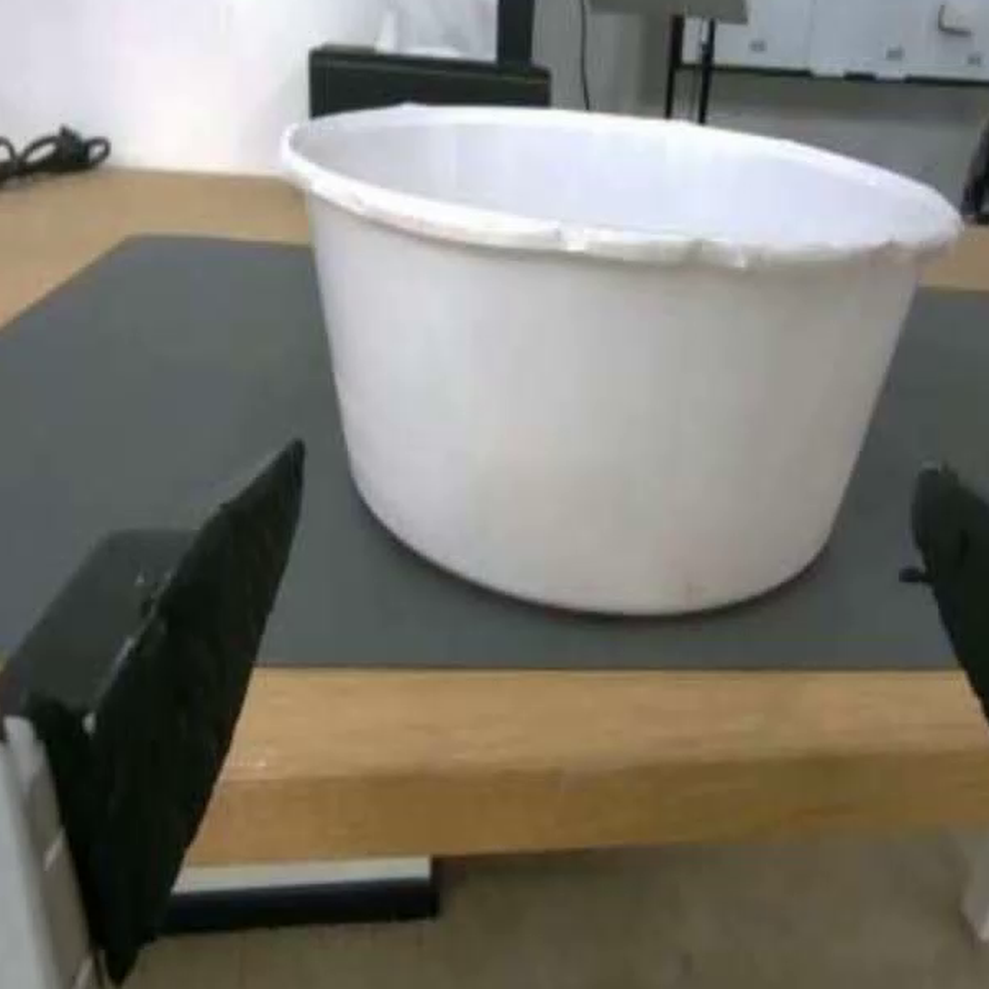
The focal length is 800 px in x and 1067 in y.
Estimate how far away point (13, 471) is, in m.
0.301
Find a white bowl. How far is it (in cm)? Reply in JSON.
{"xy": [612, 332], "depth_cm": 20.9}
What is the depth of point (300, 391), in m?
0.376
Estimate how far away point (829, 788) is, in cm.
22.8
